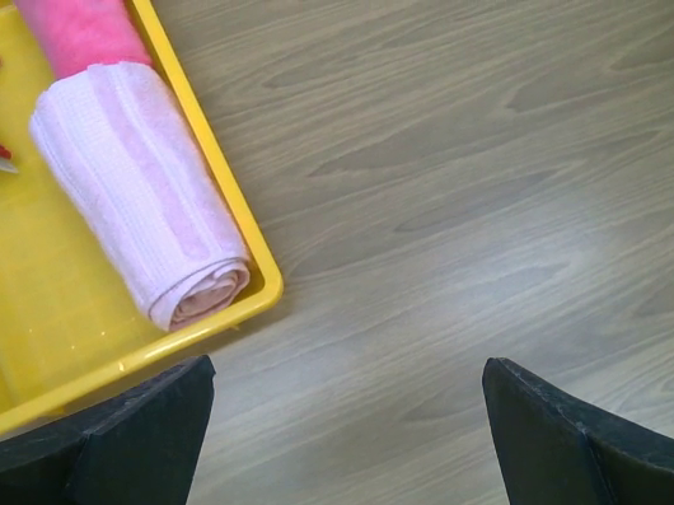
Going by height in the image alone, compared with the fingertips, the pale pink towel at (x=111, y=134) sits higher.
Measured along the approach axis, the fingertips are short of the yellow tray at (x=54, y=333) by 15.5cm.
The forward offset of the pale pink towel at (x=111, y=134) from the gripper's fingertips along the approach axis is 22.8cm.
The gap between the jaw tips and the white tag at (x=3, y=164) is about 40.6cm.
